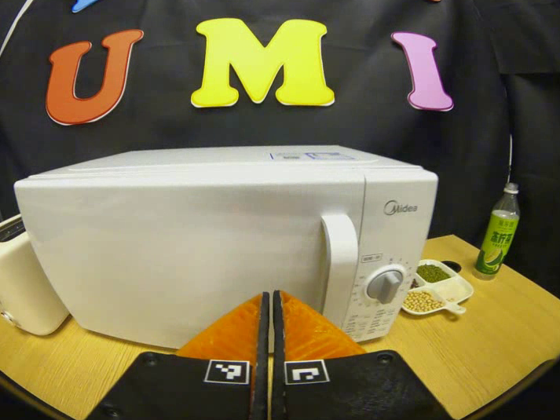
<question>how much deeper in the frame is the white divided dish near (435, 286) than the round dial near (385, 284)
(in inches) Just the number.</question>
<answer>5.6</answer>
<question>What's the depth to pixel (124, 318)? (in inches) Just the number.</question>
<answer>8.2</answer>
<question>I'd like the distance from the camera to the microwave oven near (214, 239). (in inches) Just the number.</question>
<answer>7.0</answer>
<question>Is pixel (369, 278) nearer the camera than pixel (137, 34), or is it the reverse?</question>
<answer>pixel (369, 278)</answer>
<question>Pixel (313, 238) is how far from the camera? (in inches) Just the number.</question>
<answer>7.2</answer>
